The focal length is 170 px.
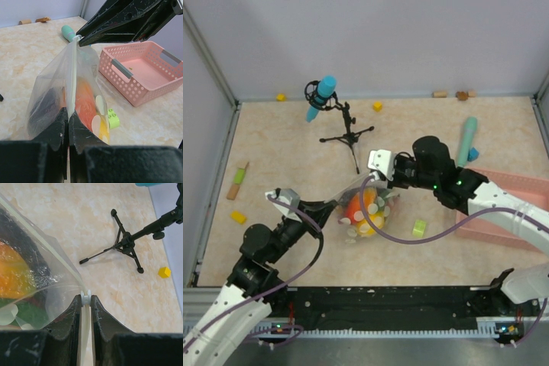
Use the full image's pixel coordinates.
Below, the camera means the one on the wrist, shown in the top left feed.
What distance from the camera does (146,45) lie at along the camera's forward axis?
0.710 metres

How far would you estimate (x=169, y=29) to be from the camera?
0.746 m

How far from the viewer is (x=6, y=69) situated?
1.477 ft

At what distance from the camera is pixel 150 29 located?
0.232 m

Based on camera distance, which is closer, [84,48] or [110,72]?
[84,48]

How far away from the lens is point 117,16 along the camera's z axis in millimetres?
207

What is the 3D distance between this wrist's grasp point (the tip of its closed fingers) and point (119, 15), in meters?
0.137

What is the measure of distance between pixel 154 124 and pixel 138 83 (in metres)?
0.127

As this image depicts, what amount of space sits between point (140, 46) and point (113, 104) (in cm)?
31.7

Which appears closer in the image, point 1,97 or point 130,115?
point 1,97

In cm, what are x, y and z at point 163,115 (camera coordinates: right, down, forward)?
(21.2, 7.2, 53.0)

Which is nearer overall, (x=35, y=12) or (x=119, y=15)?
(x=119, y=15)

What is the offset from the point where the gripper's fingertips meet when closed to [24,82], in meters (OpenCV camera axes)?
(-0.165, -0.043, 0.291)

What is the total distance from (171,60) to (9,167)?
73.1 centimetres

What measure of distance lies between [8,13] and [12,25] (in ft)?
0.183

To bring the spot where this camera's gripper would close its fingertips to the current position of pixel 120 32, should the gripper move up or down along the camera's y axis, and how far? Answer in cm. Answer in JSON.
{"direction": "up", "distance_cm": 10.1}

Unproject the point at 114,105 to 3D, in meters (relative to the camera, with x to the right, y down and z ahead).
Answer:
(0.063, 0.040, 0.491)

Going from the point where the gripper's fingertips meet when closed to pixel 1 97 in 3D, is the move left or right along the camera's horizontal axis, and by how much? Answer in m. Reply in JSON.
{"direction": "left", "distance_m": 0.192}

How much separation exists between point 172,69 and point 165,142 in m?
0.328

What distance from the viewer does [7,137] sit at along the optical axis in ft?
1.041

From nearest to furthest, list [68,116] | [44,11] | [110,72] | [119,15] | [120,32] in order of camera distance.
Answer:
[68,116]
[119,15]
[120,32]
[110,72]
[44,11]

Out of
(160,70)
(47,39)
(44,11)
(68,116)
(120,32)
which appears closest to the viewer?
(68,116)

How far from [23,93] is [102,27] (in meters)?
0.285

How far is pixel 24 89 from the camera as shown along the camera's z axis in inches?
16.55

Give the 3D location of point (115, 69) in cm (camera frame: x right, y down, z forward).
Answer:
(8.3, -8.2, 62.1)

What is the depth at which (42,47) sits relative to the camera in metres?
0.588

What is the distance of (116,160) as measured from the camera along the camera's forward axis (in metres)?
0.033
